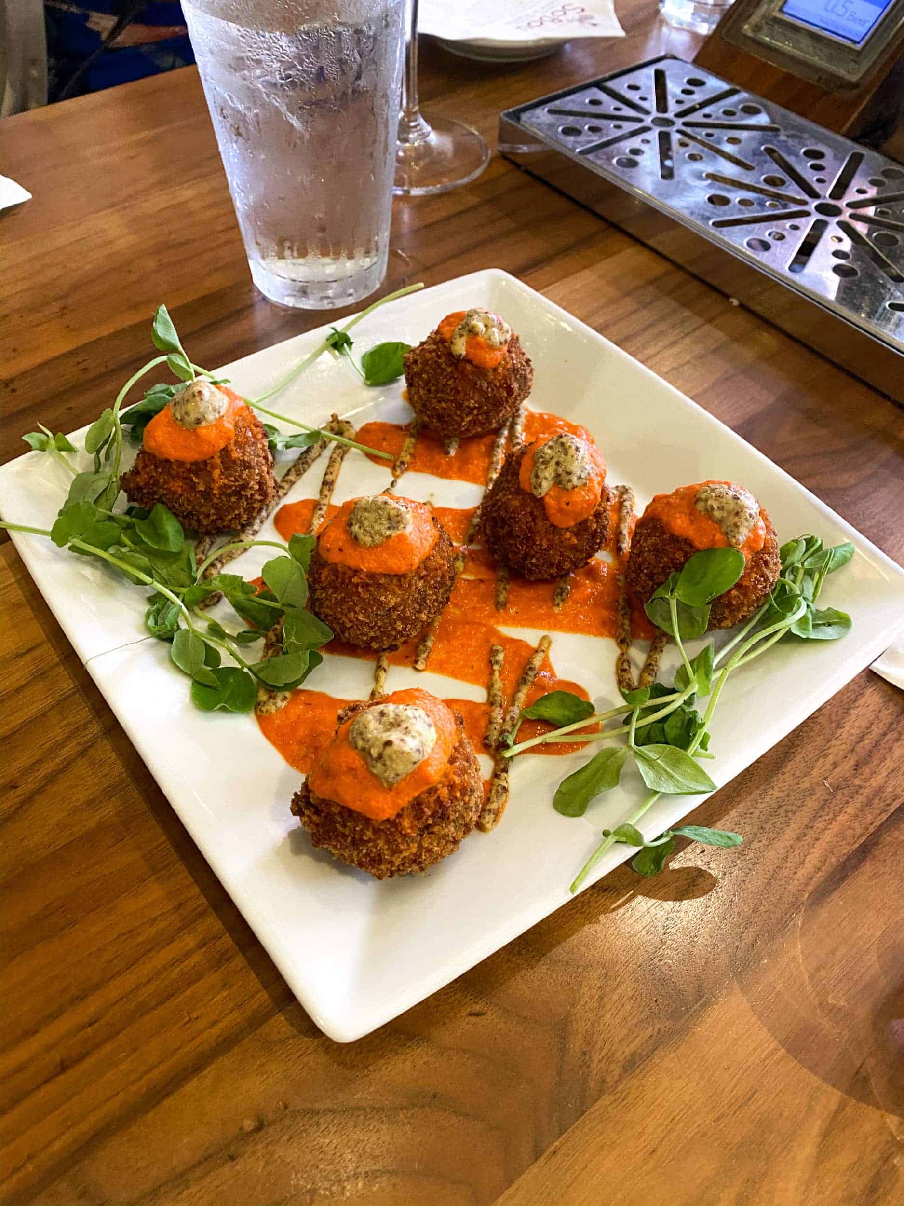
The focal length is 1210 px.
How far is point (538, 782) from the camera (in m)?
0.334
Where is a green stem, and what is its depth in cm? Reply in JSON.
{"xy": [582, 725], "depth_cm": 33.6}
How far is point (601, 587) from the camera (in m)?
0.387
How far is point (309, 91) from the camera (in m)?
0.398
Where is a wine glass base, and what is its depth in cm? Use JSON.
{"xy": [440, 159], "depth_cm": 55.7}
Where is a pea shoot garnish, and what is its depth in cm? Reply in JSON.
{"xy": [674, 707], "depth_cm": 33.1}
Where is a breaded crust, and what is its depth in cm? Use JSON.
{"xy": [408, 826], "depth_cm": 29.5}
